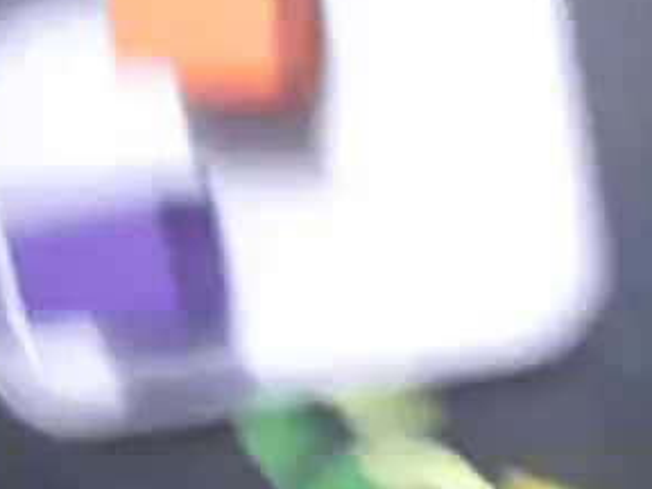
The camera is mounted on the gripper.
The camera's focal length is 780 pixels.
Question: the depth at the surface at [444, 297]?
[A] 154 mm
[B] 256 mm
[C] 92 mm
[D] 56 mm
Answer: [A] 154 mm

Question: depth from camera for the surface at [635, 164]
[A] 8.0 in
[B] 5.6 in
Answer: [B] 5.6 in

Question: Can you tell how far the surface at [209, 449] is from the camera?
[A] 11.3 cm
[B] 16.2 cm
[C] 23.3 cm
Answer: [B] 16.2 cm

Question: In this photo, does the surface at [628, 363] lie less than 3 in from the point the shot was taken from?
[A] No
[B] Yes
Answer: [A] No

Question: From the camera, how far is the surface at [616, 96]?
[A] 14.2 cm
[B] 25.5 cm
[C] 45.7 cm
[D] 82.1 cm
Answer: [A] 14.2 cm

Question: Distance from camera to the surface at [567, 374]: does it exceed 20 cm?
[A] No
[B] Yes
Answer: [A] No

